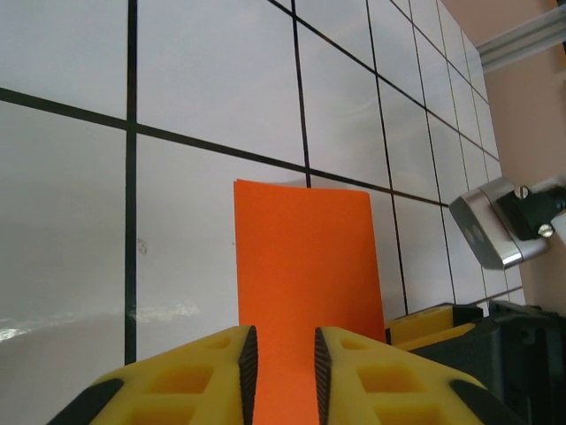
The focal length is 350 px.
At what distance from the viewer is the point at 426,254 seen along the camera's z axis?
0.30 meters

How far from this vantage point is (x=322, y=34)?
0.24 meters

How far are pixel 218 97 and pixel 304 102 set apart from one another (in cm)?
6.5

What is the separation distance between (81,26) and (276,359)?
0.501 ft

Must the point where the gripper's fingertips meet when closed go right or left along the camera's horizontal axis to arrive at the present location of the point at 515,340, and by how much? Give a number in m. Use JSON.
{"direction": "right", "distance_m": 0.092}

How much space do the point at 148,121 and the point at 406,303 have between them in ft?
0.70

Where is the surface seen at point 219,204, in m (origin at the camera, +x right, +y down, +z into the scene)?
(-0.027, -0.004, 0.151)

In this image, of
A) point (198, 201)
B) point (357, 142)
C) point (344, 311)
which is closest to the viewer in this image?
point (198, 201)

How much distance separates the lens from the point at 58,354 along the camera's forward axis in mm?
101

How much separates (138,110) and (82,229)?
50mm

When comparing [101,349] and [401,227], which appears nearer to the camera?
[101,349]

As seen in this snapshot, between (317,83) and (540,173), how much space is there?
54.7cm

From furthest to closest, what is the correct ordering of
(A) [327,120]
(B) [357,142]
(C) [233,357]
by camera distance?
(B) [357,142] > (A) [327,120] > (C) [233,357]

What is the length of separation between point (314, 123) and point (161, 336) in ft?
0.48

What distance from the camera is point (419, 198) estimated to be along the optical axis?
0.31m

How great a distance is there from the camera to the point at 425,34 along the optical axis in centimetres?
40.4

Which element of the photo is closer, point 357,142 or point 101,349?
point 101,349

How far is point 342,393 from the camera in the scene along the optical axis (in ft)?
0.20

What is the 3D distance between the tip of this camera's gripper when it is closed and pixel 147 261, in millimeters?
60

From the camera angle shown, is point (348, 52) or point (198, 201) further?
point (348, 52)

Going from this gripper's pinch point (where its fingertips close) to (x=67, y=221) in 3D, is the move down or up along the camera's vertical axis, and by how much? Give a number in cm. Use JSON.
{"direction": "up", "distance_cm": 3.2}

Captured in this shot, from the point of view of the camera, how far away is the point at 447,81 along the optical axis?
43.1 centimetres

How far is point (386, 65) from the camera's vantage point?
0.999 feet

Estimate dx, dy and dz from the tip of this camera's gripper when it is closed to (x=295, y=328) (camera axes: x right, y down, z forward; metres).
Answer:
(0.006, 0.021, 0.076)

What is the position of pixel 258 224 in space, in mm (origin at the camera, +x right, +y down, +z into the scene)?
(-11, 5, 165)

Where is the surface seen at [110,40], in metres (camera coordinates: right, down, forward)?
(-0.063, -0.064, 0.128)

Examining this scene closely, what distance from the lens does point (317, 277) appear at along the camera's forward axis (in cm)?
18.4
